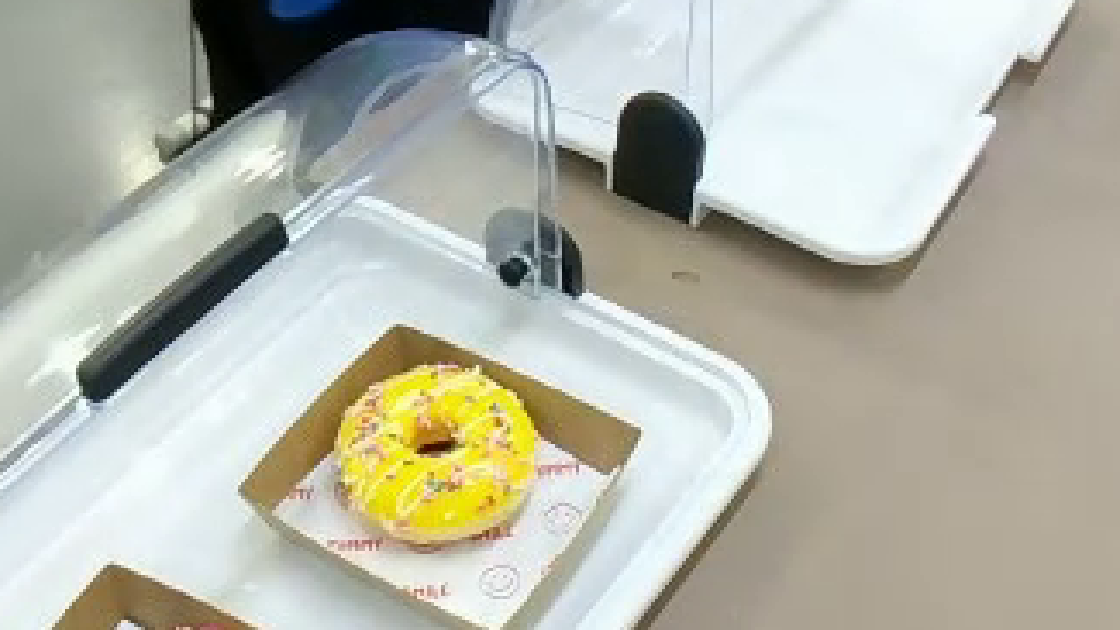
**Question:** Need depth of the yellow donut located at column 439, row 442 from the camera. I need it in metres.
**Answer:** Roughly 0.583 metres from the viewpoint.

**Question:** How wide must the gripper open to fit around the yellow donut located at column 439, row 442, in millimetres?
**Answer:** Roughly 92 millimetres.

